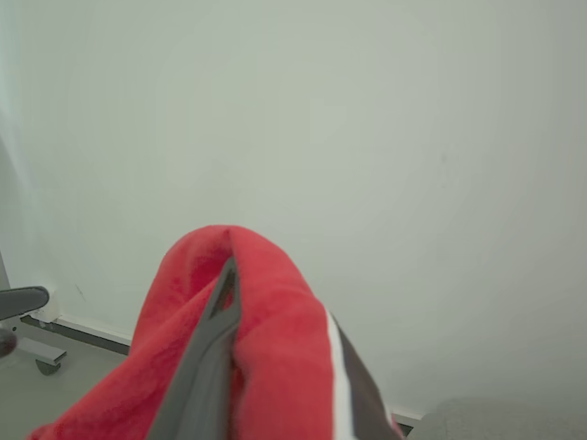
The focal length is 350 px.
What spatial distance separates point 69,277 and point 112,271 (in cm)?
18.6

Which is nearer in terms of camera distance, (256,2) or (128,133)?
(256,2)

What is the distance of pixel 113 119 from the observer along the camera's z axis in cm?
73.6

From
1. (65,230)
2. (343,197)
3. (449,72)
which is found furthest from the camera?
(65,230)

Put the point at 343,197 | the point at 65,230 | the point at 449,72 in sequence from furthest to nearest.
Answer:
the point at 65,230 → the point at 343,197 → the point at 449,72

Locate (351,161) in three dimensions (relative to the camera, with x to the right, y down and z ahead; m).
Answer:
(0.098, -0.101, 0.616)

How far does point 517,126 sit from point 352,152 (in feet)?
0.79

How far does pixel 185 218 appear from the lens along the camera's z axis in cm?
74.9

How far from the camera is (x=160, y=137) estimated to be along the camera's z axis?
2.343 feet

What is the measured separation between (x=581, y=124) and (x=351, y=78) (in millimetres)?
331

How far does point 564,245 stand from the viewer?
55.7 cm

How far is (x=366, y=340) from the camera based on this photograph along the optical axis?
27.52 inches

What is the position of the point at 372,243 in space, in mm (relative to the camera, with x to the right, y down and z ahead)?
(141, 44, 643)

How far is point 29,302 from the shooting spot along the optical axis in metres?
0.14

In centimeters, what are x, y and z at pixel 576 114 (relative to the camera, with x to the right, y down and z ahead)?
(39.2, -14.7, 51.2)

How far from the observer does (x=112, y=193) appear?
2.606ft

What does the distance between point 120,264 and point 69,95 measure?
0.42 metres

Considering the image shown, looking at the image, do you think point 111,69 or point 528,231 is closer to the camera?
point 528,231

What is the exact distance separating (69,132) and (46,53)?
18.0 cm

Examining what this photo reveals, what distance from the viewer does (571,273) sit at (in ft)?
1.85

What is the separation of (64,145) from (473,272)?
36.93 inches

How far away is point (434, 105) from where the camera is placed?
0.56 metres
